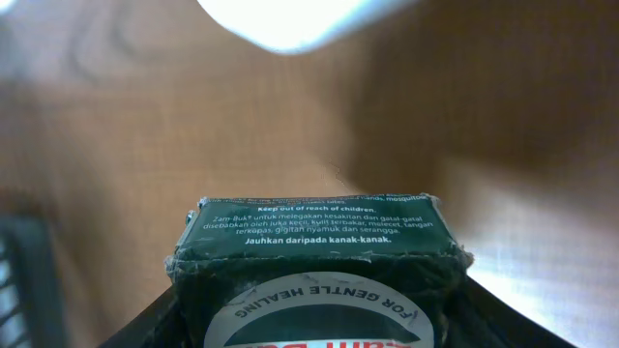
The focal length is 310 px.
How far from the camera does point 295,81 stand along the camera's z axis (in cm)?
16.2

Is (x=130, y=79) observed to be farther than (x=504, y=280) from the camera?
Yes

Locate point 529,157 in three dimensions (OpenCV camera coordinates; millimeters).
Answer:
(81, -6, 113)

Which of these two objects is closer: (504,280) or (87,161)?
(504,280)

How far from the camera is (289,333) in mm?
67

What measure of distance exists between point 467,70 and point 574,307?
95mm

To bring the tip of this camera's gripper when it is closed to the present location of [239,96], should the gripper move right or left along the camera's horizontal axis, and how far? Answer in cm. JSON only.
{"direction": "left", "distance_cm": 3.9}

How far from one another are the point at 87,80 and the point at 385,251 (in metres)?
0.322

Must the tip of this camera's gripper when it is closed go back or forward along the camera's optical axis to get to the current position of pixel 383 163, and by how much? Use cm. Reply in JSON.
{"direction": "forward", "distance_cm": 4.8}

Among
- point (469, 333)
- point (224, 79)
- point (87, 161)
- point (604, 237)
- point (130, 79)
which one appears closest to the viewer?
point (469, 333)

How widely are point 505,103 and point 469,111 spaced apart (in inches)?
0.47

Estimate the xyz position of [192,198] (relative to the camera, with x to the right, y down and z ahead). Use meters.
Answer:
(-0.081, 0.018, 0.222)

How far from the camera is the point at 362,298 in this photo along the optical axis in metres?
0.063

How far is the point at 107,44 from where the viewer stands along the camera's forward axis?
0.832 ft

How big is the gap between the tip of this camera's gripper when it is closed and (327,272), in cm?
3.7

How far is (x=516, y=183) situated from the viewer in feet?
0.381

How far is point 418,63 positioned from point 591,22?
5.4 cm

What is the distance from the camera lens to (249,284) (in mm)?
63

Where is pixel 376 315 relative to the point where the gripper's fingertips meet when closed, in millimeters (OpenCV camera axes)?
(15, -5, -30)

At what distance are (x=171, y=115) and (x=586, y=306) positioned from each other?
241 mm

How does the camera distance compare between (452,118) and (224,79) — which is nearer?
(452,118)

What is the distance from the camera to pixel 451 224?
131 millimetres

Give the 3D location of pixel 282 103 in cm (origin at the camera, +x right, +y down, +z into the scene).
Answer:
(-1.3, -3.7, 16.8)

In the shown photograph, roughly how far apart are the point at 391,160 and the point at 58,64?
1.135 ft

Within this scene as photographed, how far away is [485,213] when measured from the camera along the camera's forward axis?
0.123 m

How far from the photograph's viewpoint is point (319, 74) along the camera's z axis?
0.154 m

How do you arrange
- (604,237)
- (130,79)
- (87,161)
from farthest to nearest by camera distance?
(87,161) → (130,79) → (604,237)
